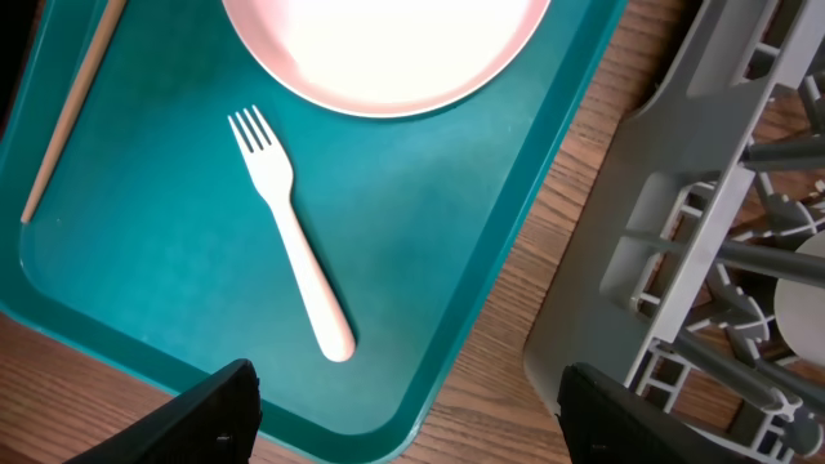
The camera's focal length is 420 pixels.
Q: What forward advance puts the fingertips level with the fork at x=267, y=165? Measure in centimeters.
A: 16.9
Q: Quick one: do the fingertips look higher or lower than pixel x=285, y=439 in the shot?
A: higher
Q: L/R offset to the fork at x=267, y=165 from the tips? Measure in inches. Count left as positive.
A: 3.3
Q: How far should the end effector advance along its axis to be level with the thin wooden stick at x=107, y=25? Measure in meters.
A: 0.206
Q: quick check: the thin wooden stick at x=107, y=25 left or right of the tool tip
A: left
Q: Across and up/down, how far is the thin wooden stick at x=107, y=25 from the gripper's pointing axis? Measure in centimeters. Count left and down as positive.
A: [18.4, -8.0]
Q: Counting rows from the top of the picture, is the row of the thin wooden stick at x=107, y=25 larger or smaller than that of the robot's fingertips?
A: smaller
